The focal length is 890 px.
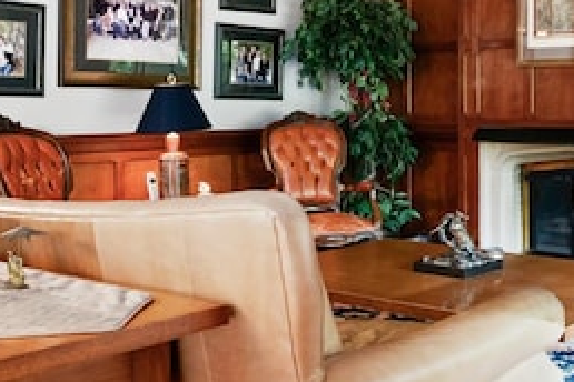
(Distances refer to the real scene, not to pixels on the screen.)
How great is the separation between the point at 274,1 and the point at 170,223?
15.5 ft

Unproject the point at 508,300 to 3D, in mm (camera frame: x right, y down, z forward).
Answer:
(553, 278, 2172)

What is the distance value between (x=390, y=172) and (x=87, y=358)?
4.91m

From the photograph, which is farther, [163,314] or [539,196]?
[539,196]

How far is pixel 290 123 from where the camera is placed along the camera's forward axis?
583 cm

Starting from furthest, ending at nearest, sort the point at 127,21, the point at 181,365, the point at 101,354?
1. the point at 127,21
2. the point at 181,365
3. the point at 101,354

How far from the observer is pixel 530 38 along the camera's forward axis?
555 cm

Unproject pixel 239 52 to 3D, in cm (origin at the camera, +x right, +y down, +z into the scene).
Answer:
(-30, -93, 605)

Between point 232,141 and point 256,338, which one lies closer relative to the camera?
point 256,338

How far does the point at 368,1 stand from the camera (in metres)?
6.09

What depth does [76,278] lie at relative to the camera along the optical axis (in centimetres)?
186

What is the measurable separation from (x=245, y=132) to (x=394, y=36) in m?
1.20

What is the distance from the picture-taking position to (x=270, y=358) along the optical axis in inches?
64.0

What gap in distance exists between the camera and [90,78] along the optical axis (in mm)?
5288

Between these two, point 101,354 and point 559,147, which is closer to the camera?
point 101,354

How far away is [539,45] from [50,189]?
9.93ft

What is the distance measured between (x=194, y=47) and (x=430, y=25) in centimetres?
167

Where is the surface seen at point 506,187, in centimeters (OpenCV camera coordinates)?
(149, -2, 591)

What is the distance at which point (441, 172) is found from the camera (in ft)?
20.5

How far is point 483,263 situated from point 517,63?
2.50 m

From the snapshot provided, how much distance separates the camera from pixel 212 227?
164cm

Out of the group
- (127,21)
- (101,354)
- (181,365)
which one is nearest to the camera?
(101,354)

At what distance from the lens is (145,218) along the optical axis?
1767 mm
